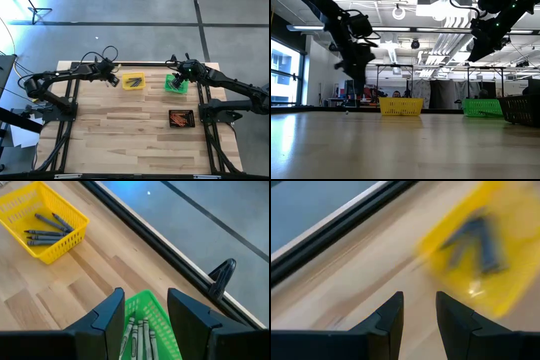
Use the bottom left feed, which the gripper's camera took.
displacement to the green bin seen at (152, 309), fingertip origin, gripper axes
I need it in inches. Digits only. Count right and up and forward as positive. [0.8, -4.0, 5.1]
